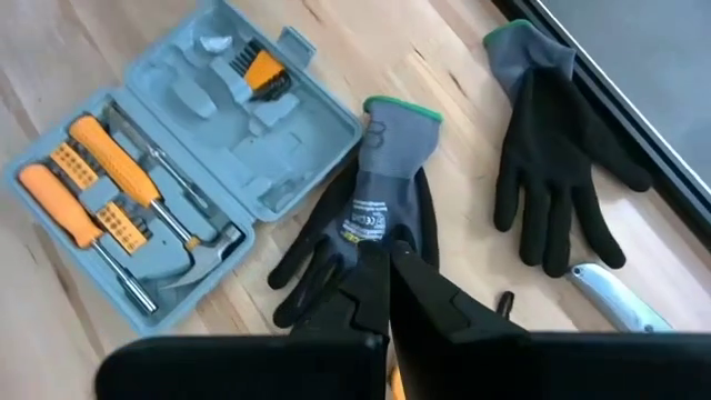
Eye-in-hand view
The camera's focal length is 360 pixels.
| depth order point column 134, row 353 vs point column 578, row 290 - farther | Point column 578, row 290. |
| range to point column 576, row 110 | 0.325 m. |
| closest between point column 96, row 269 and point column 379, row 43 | Point column 96, row 269. |
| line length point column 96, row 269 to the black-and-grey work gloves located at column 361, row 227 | 0.218 m. |
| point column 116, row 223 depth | 0.299 m. |
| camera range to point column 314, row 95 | 0.328 m. |
